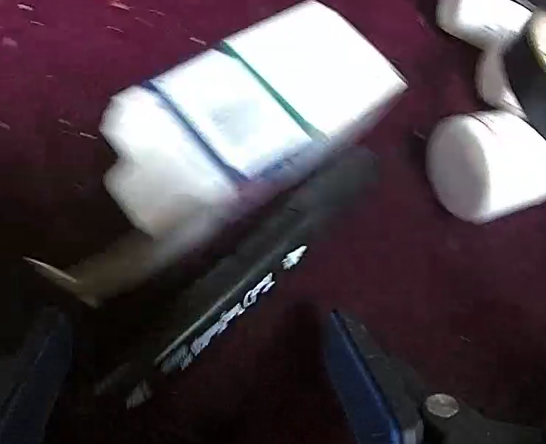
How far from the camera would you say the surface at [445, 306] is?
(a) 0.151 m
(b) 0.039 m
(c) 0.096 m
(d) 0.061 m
(a)

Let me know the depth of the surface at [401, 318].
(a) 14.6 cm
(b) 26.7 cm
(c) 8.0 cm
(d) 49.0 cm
(a)

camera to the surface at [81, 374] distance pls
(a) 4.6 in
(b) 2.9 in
(a)

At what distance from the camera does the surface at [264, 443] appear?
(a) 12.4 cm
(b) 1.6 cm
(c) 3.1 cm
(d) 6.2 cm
(a)

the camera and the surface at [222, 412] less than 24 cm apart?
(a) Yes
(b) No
(a)

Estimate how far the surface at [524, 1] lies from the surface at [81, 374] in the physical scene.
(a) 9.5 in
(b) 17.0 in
(a)

